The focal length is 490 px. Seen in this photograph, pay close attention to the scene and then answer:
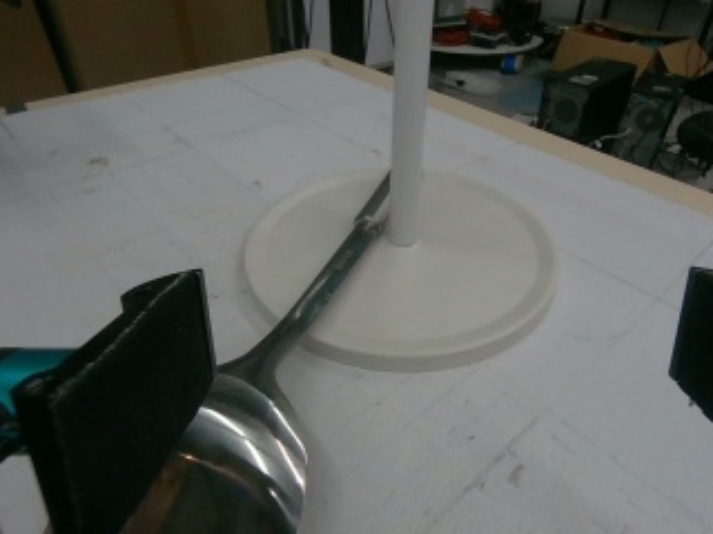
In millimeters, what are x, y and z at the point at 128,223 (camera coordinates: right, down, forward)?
(-170, -33, 374)

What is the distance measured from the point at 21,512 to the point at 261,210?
9.43 inches

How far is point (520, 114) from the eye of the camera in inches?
96.98

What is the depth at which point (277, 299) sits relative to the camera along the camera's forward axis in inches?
11.16

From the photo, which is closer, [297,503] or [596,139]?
[297,503]

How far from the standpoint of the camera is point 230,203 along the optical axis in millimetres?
395

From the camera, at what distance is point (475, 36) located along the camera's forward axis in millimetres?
2960

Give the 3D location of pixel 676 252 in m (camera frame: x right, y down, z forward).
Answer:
(0.228, -0.010, 0.328)

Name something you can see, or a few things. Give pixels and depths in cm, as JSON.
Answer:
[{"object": "blade", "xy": [241, 457], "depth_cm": 18.6}]

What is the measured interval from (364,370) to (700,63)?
8.675ft

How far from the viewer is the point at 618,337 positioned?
0.873 feet

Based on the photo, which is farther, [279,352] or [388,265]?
[388,265]

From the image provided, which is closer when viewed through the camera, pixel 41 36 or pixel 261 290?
pixel 261 290

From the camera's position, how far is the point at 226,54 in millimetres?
2152

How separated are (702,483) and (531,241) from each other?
0.553 ft

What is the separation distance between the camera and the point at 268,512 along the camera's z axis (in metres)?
0.18

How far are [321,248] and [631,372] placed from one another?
19.7 cm

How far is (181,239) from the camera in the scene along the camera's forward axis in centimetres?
35.7
